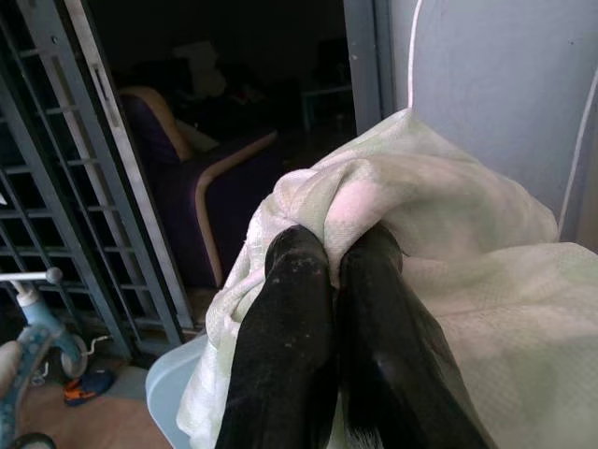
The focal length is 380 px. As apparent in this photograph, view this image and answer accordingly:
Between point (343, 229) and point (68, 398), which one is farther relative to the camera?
point (68, 398)

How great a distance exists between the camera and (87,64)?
0.947 m

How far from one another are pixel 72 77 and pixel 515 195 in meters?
1.091

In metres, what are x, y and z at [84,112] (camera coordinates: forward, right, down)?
(0.964, -0.561, -0.293)

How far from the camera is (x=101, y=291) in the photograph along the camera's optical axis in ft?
3.757

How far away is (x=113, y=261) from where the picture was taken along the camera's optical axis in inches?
45.95

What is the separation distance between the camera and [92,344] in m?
1.196

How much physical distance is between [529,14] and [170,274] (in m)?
1.160

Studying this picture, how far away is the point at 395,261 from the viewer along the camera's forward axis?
79mm

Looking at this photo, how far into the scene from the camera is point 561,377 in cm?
7.7

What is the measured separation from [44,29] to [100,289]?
2.326 ft

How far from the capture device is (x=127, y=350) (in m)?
1.217

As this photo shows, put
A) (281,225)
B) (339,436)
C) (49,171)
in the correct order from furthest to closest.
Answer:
(49,171) → (281,225) → (339,436)

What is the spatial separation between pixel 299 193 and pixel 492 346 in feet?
0.180

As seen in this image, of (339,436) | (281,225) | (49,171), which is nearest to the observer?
(339,436)

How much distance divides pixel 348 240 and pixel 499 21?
0.774 meters

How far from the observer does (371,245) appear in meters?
0.079

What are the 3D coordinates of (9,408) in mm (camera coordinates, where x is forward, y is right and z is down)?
(936, -727, 452)

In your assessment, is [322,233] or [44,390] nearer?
[322,233]

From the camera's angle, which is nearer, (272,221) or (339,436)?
(339,436)

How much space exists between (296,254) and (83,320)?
1.406m

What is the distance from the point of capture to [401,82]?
30.10 inches

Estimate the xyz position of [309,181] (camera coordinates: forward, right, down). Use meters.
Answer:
(0.094, 0.002, -0.011)
